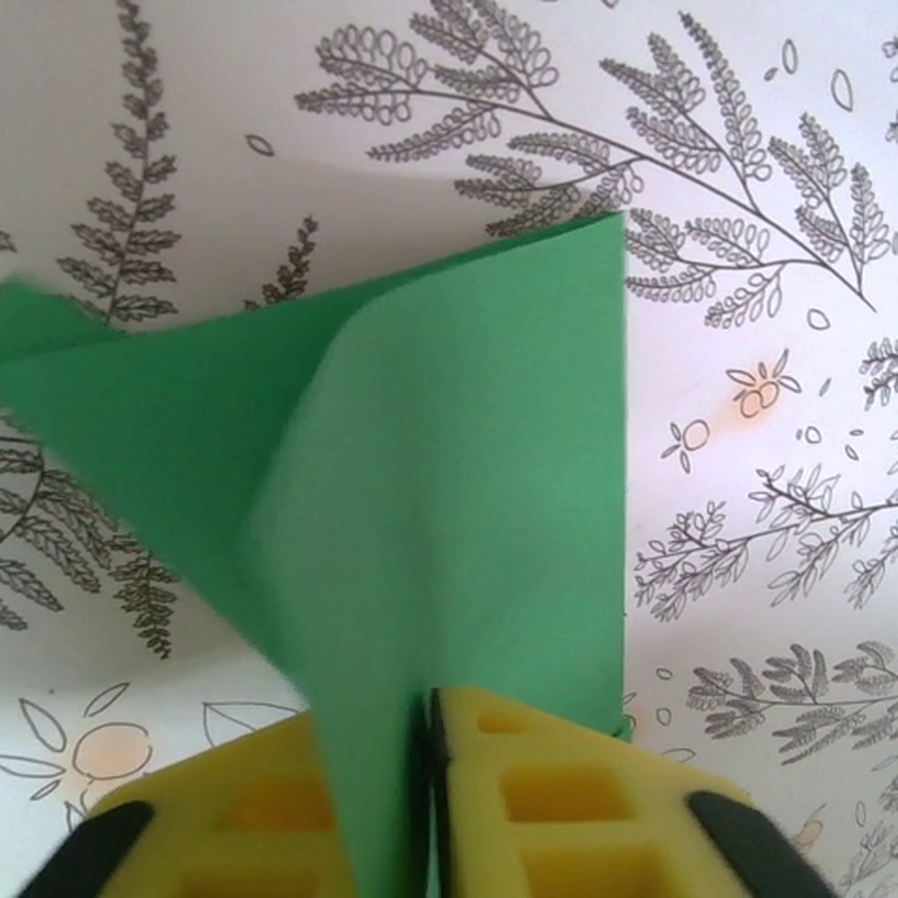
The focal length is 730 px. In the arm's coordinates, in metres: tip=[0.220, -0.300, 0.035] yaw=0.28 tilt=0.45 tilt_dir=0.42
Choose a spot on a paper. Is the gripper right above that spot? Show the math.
Paper: pixel (438, 468)
Going straight down, the gripper lands at: (357, 624)
Error right in the image ≈ 0.010 m
Error up in the image ≈ 0.027 m
Image right, in the arm's axes = (cos(yaw), sin(yaw)) = (cos(0.28), sin(0.28)) = (0.961, 0.276)
Image up, in the arm's axes = (-sin(yaw), cos(yaw)) = (-0.276, 0.961)
Move = error right · image right + error up · image up = 0.010 · (0.961, 0.276) + 0.027 · (-0.276, 0.961) = (0.002, 0.029) m
New position = tip + move = (0.220, -0.300) + (0.002, 0.029) = (0.222, -0.271) m
Length of the move = √(0.002² + 0.029²) = 0.029 m
Lined up (within 0.02 m)? 0.029 ≥ 0.02, so no
